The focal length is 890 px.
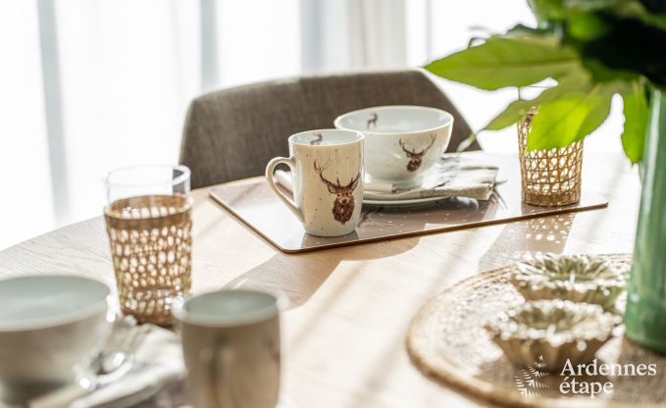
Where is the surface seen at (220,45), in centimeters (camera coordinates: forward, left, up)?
(239, 30, 43)

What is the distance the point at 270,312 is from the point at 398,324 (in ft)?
0.77

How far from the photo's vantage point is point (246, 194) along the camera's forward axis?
51.5 inches

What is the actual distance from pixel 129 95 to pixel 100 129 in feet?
0.38

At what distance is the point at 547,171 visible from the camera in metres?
1.17

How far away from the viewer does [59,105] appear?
7.00 ft

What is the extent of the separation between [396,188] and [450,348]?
49 cm

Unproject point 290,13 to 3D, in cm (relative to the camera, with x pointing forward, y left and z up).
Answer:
(252, 12, 54)

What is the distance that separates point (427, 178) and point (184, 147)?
1.63ft

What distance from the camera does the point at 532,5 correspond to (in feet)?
2.50

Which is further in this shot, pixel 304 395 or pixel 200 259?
pixel 200 259

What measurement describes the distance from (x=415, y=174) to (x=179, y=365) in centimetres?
58

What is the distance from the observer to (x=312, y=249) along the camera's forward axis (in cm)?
105

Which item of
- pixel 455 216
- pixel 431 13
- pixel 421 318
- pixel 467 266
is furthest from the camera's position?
pixel 431 13

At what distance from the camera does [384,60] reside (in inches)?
111

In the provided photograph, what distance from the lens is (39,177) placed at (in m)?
2.14

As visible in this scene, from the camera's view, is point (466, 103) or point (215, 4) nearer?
point (215, 4)

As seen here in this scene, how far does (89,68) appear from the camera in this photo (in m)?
2.16

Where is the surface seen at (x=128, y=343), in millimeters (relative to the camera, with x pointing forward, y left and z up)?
(765, 175, -120)

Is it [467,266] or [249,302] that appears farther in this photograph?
[467,266]

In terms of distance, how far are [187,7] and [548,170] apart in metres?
1.39

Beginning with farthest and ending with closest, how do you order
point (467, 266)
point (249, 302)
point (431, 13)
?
point (431, 13) → point (467, 266) → point (249, 302)

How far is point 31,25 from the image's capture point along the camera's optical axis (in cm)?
206
